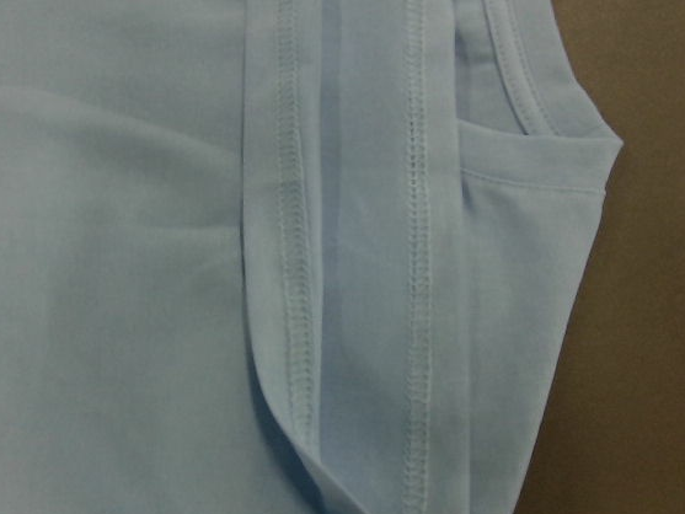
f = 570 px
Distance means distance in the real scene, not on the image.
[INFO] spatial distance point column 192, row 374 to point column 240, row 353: 1.7cm
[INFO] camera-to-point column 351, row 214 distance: 19.1cm
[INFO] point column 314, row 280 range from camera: 18.7cm
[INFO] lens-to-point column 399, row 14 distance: 20.7cm
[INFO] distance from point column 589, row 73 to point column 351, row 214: 9.7cm
